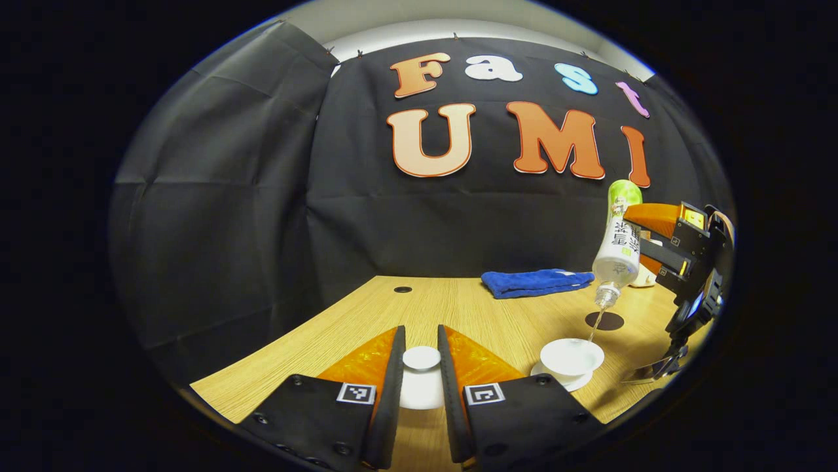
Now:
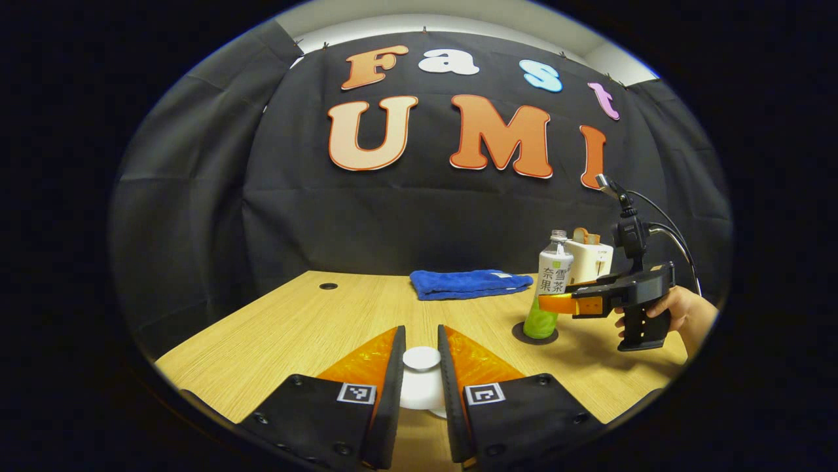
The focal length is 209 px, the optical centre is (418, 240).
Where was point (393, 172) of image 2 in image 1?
[461, 178]
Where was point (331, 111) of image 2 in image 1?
[390, 119]
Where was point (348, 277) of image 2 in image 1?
[419, 280]
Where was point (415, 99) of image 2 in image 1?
[472, 107]
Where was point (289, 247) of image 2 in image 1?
[357, 253]
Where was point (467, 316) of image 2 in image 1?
[544, 311]
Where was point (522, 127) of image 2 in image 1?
[573, 131]
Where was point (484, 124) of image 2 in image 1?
[539, 129]
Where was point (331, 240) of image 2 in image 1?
[402, 245]
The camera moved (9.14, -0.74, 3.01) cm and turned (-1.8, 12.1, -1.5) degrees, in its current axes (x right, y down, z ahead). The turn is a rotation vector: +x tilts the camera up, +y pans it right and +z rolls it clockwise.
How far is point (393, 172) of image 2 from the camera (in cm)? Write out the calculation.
In image 1: (461, 178)
Lens distortion: too large to triangulate
Estimated depth: about 64.2 cm
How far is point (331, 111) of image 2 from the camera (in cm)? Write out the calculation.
In image 1: (390, 119)
Lens distortion: too large to triangulate
Estimated depth: about 59.9 cm
